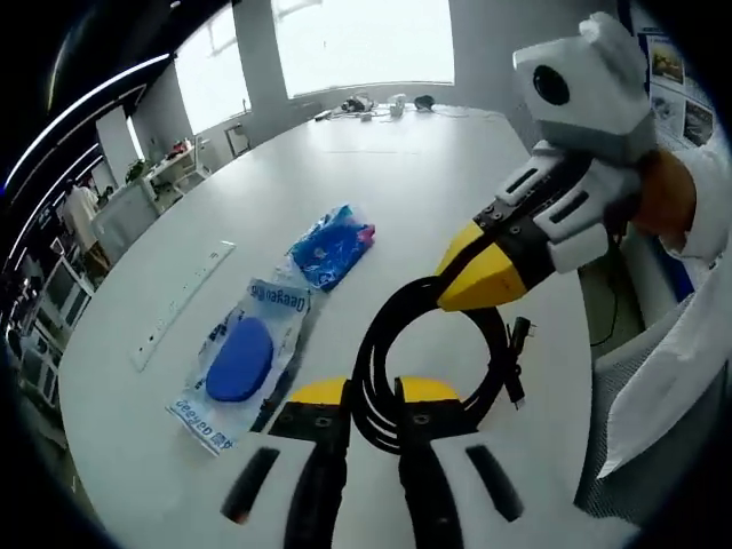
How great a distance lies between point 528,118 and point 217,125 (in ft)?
12.75

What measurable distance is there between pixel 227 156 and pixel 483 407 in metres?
3.98

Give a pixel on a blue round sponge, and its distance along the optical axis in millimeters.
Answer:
(238, 356), 228 millimeters

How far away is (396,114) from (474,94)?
1.05 metres

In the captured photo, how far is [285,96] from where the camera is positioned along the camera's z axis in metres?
2.02

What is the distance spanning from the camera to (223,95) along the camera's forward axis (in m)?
2.17

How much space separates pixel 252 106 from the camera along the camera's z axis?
2199 mm

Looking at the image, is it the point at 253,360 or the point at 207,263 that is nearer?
the point at 253,360

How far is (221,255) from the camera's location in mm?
379

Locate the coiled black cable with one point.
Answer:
[439, 367]

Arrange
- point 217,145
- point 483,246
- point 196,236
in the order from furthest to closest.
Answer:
point 217,145, point 196,236, point 483,246

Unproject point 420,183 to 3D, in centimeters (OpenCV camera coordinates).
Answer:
(9.7, -18.4, 46.8)

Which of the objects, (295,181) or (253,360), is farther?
(295,181)

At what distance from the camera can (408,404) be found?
0.259ft

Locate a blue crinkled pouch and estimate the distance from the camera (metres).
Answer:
(327,244), 0.336 metres

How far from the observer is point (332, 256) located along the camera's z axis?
0.33 metres

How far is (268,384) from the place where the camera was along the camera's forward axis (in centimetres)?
20.6

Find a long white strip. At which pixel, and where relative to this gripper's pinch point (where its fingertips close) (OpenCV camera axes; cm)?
(181, 302), offset (-32.1, 0.0, 18.4)

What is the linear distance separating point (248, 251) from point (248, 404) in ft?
0.87

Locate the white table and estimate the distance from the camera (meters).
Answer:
(376,172), 0.529 meters

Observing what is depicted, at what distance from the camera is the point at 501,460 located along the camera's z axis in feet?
0.15

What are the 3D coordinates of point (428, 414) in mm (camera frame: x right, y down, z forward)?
(19, 48, 71)
